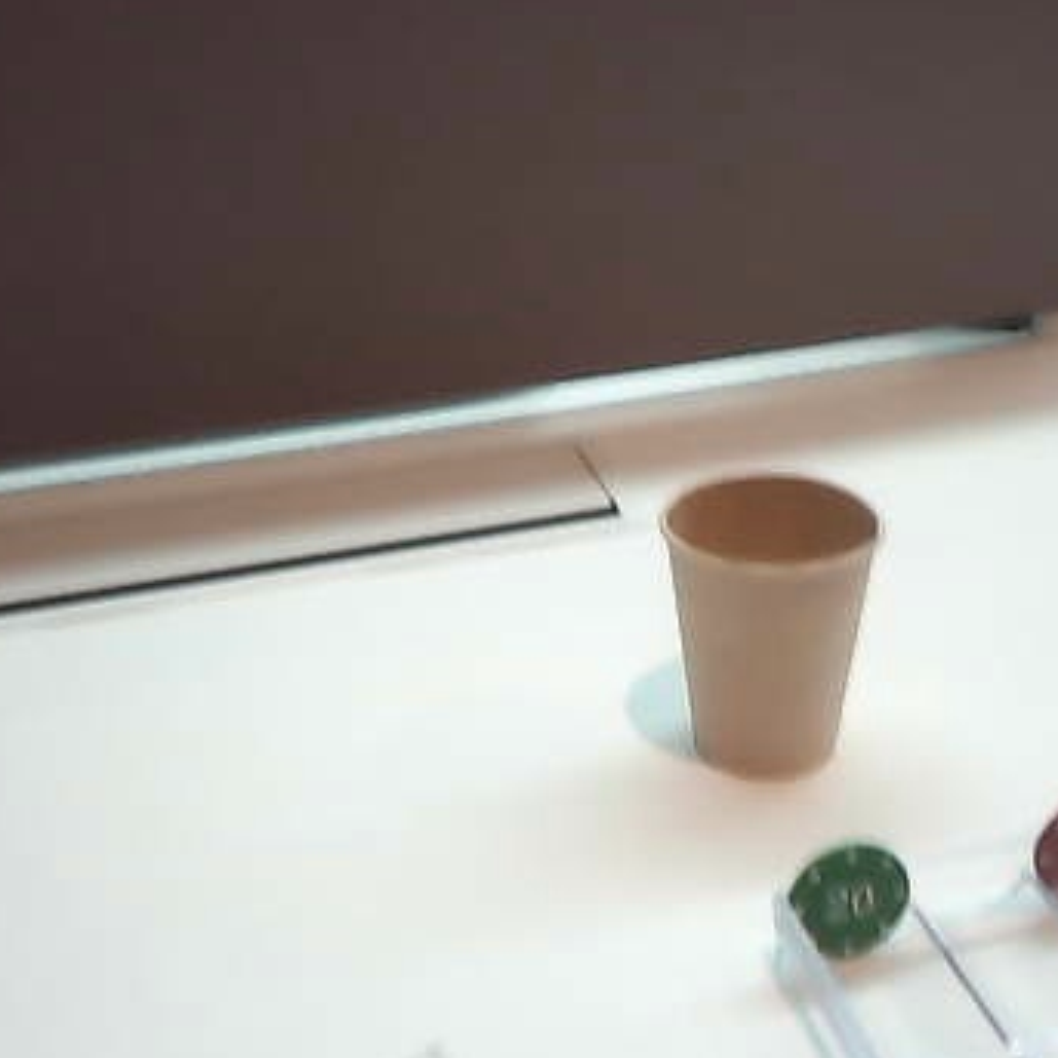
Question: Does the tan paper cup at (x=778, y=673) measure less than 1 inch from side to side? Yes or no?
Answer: no

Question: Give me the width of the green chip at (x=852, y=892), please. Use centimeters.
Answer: 3.3

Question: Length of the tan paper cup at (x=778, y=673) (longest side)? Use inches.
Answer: 4.2

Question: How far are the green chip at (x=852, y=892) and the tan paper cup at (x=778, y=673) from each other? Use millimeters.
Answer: 86

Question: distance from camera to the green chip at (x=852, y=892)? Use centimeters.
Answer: 40.8

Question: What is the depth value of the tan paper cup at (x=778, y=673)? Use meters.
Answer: 0.468

